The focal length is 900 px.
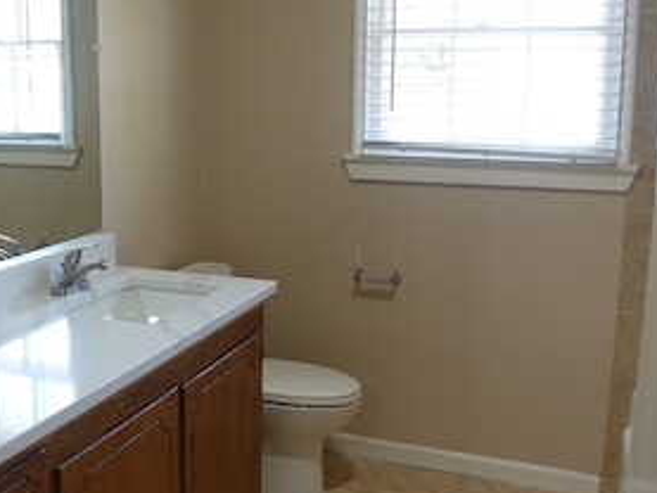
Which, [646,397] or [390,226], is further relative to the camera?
[390,226]

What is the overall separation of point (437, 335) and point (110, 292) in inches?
53.1

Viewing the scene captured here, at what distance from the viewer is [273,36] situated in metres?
3.42

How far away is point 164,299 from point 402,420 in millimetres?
1336

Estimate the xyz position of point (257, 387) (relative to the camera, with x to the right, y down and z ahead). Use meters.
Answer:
(-0.21, 0.42, 2.68)

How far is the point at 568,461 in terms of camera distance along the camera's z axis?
345cm

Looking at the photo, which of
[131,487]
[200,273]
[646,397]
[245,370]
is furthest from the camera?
[200,273]

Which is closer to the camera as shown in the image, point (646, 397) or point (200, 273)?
point (646, 397)

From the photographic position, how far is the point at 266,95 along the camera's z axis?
3472 millimetres

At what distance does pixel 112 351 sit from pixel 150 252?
1209 millimetres

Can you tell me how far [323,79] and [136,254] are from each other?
3.16 feet

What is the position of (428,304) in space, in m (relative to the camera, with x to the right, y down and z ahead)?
(0.36, 0.21, 3.46)

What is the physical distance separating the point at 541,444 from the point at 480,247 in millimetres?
759

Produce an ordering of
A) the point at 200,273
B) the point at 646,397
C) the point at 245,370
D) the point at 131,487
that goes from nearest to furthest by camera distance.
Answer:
the point at 646,397, the point at 131,487, the point at 245,370, the point at 200,273

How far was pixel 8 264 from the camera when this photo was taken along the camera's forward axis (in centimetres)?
236

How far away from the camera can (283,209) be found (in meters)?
3.54

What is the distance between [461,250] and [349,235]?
41 centimetres

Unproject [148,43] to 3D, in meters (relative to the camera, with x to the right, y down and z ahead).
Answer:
(-0.62, -0.70, 3.07)

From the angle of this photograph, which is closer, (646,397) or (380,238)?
(646,397)

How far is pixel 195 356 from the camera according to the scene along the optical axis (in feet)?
7.39

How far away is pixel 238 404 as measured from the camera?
255cm

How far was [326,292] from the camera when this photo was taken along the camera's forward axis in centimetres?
356

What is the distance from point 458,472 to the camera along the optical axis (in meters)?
3.57
